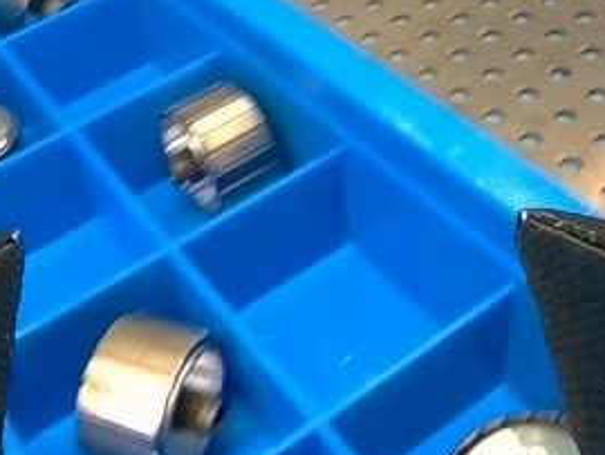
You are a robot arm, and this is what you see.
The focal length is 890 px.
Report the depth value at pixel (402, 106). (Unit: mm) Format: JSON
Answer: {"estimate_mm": 234}
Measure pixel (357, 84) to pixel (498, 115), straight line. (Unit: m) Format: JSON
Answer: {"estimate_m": 0.083}
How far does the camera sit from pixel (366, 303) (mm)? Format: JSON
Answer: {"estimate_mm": 249}
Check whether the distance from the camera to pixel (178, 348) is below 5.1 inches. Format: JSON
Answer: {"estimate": false}
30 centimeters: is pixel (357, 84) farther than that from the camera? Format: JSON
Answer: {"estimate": false}
